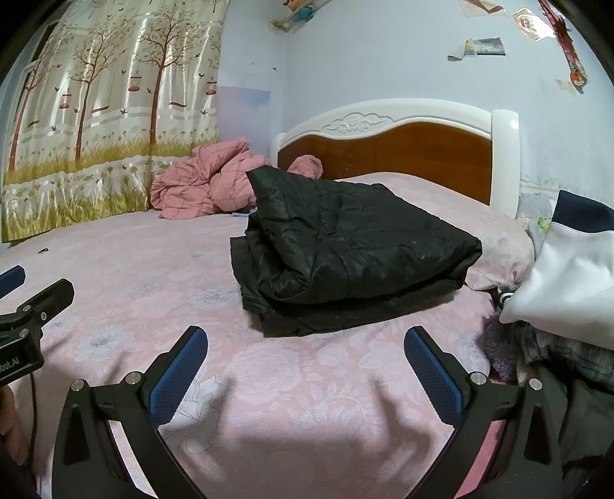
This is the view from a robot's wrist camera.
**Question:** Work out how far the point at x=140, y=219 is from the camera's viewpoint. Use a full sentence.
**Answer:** From where the picture was taken, the point at x=140, y=219 is about 880 mm away.

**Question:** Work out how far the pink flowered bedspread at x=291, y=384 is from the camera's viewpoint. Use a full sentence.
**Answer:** From where the picture was taken, the pink flowered bedspread at x=291, y=384 is about 159 mm away.

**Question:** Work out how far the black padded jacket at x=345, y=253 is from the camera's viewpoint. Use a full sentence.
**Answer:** From where the picture was taken, the black padded jacket at x=345, y=253 is about 204 mm away.

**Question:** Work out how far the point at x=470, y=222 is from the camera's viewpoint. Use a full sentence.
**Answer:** From where the picture was taken, the point at x=470, y=222 is about 343 mm away.

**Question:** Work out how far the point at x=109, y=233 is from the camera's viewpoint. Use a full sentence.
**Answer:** From where the picture was taken, the point at x=109, y=233 is about 668 mm away.

